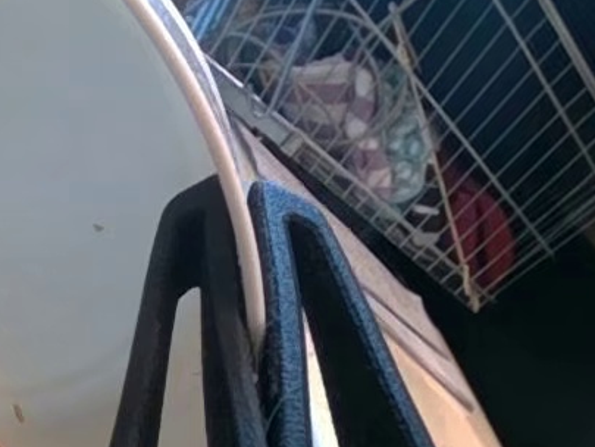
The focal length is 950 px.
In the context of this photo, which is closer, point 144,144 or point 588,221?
point 144,144

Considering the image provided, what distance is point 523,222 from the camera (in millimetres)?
1039

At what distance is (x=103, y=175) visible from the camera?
0.16 metres

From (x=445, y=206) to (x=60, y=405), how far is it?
2.807 feet

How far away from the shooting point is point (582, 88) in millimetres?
976

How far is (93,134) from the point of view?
161 mm

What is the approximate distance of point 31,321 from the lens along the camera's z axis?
18.1 centimetres

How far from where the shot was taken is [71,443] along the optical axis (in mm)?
179

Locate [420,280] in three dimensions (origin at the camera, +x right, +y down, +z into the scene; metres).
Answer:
(0.134, 0.064, 1.088)

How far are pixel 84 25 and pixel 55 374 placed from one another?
7.1 centimetres

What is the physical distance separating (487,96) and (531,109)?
0.148 feet

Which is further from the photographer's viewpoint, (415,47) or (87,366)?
(415,47)

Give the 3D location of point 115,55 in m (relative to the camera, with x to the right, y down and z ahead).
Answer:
(-0.030, -0.027, 0.151)

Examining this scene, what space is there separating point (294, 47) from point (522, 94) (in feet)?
0.76

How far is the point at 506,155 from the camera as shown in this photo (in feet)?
3.30

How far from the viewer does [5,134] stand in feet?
0.54
